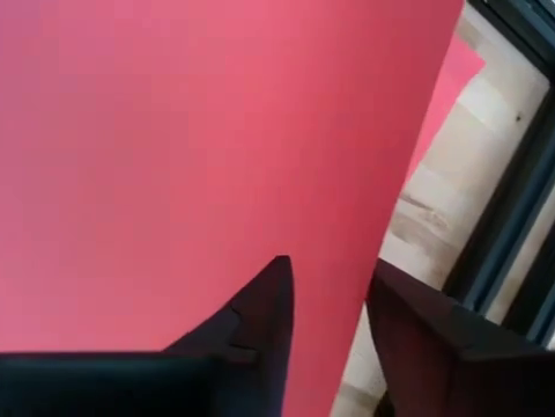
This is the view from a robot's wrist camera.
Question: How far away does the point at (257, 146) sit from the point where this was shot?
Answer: Approximately 18.8 cm

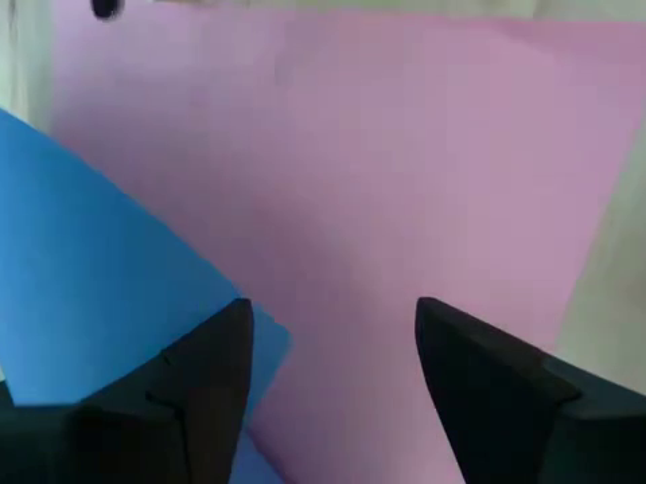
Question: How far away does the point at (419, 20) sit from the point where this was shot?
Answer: Approximately 15.8 cm

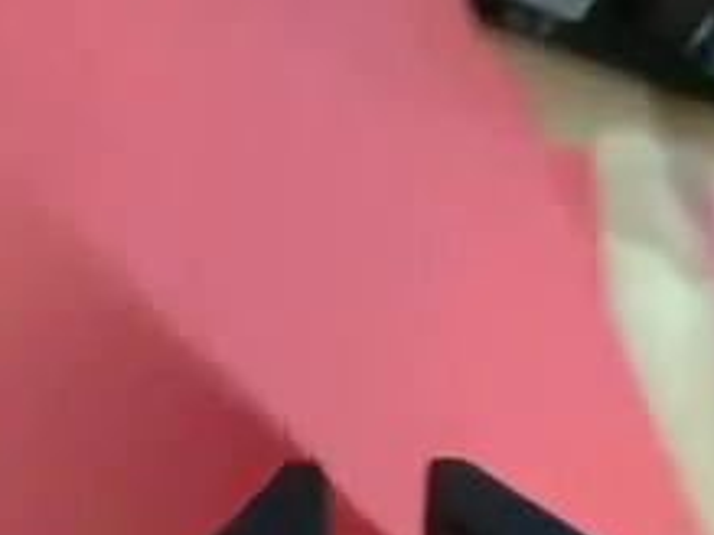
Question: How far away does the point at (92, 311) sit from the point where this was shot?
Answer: Approximately 27.0 cm

